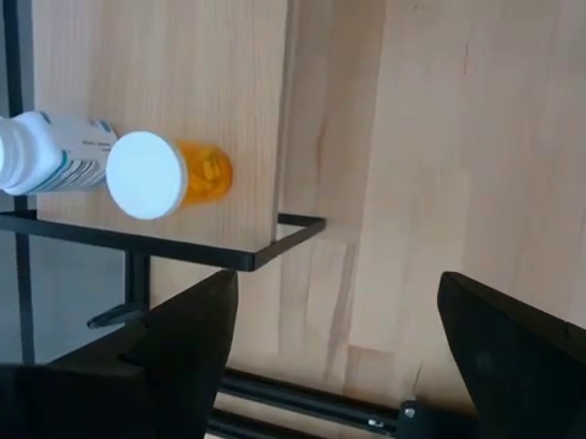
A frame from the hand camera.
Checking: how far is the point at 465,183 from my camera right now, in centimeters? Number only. 36.0
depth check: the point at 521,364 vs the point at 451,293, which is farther point at 451,293
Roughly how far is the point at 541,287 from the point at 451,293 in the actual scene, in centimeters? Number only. 31.7
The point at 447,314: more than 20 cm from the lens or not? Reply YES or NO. NO.
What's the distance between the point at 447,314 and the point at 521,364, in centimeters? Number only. 3.0
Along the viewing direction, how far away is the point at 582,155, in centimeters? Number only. 33.0
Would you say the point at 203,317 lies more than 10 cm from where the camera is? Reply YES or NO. NO.
